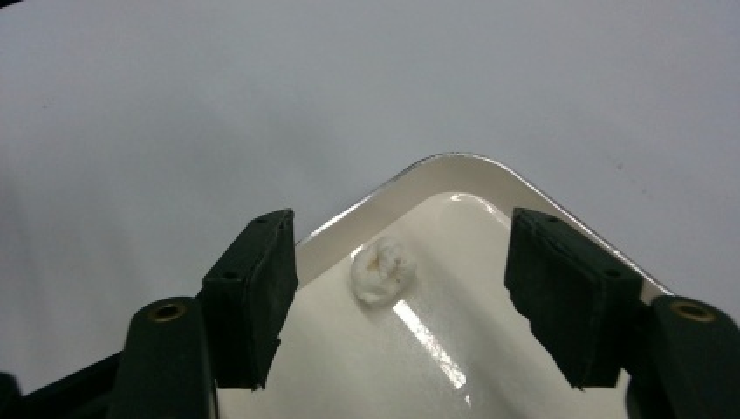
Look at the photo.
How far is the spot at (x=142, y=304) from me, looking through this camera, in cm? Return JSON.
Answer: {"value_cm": 15.4}
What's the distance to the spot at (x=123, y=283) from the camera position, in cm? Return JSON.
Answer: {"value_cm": 16.0}
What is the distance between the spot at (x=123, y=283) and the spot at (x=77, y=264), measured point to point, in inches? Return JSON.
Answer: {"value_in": 1.1}
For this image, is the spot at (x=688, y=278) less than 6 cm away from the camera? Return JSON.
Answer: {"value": false}
